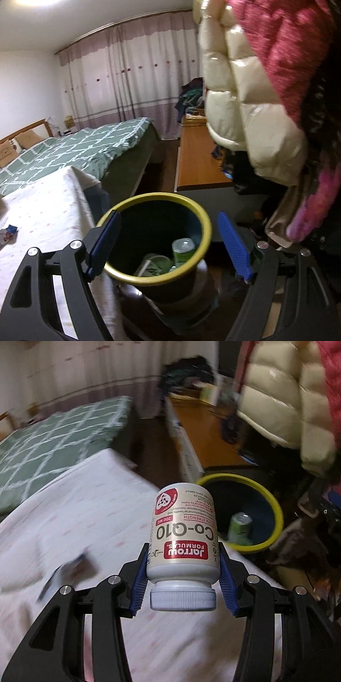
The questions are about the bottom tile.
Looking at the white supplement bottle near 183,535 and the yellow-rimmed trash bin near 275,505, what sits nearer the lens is the white supplement bottle.
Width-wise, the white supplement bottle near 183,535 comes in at 4.2 cm.
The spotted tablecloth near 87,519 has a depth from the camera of 28.2 cm.
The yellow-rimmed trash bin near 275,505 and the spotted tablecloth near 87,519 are 43.3 cm apart.
